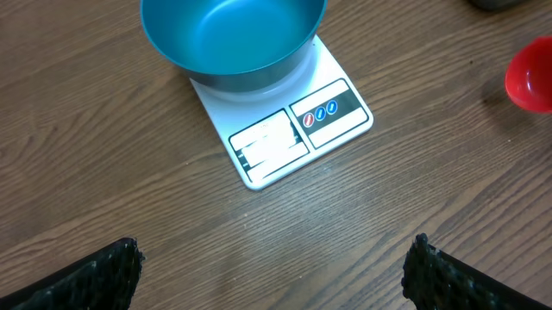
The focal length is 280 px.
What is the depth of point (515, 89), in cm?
26.1
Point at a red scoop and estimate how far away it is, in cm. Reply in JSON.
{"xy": [530, 73], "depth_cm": 25.6}
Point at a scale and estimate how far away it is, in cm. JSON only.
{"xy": [297, 133], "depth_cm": 29.2}
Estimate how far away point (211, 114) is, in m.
0.30
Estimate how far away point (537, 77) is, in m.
0.26
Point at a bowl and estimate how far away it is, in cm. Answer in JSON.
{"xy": [230, 34], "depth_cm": 30.7}
